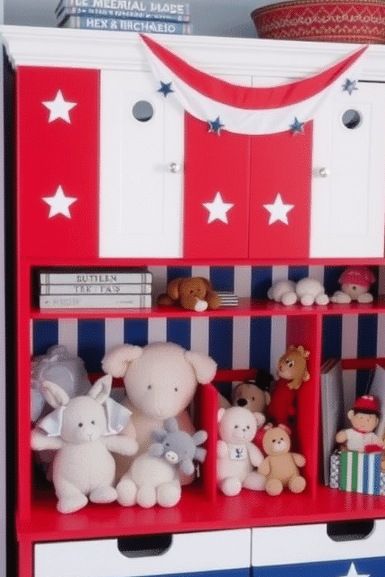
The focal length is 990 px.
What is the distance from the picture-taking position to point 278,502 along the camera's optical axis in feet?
8.88

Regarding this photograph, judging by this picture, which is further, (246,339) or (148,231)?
(246,339)

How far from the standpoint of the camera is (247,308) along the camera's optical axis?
2707 millimetres

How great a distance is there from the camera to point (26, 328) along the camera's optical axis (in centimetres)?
254

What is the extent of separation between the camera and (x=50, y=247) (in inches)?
98.3

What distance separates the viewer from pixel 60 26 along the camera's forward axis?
260 cm

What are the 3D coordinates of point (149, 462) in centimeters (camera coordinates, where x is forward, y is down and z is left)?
(267, 46, 12)

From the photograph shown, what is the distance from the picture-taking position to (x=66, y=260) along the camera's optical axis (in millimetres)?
2509

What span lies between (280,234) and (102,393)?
0.63 metres

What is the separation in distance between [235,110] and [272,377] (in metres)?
0.87

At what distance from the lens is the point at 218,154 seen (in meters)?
2.54

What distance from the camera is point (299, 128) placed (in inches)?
100

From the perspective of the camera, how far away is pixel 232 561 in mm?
2591

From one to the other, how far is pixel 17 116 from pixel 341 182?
848 millimetres

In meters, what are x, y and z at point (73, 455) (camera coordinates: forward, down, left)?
(2.62, 0.44, 0.31)

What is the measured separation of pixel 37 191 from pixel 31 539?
853 millimetres

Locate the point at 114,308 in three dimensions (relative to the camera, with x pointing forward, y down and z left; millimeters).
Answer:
(2593, 50, 201)

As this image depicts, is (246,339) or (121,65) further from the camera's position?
(246,339)

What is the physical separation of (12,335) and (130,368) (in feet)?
1.20

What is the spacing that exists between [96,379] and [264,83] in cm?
98
